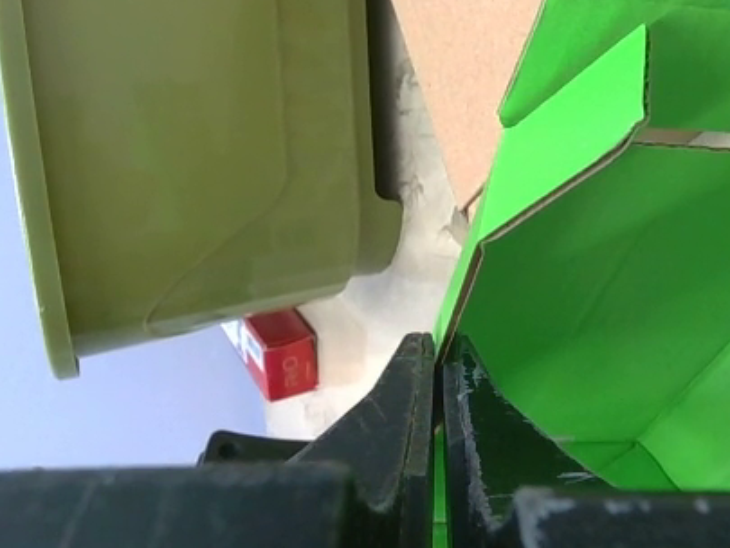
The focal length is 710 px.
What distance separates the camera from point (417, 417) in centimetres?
9.7

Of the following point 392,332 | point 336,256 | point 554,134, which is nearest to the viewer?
point 554,134

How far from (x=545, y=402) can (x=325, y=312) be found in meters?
0.340

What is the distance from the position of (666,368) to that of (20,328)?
0.702 meters

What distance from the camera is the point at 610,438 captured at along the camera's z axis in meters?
0.199

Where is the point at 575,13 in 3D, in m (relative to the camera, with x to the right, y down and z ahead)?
(0.029, -0.035, 0.093)

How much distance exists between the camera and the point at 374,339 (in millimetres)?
429

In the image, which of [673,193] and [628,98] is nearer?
[628,98]

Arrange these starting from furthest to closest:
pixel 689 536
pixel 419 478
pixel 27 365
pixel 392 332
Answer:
1. pixel 27 365
2. pixel 392 332
3. pixel 419 478
4. pixel 689 536

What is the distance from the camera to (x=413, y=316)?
37.0 centimetres

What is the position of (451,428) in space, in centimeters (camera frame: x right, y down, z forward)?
(1.2, 2.0, 9.4)

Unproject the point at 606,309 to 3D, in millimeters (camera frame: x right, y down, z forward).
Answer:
(52, 8, 149)

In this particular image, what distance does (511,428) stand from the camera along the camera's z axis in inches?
3.61

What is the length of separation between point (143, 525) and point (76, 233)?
0.279 metres

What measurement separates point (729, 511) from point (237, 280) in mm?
313

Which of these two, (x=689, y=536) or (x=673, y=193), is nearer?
(x=689, y=536)

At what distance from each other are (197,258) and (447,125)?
0.511 feet

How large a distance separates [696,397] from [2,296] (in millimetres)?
713

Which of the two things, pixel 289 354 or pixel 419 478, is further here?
pixel 289 354

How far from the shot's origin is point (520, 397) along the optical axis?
0.172 metres

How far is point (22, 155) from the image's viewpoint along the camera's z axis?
0.275 metres

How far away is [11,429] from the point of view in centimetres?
72.4

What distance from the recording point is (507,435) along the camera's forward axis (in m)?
0.089
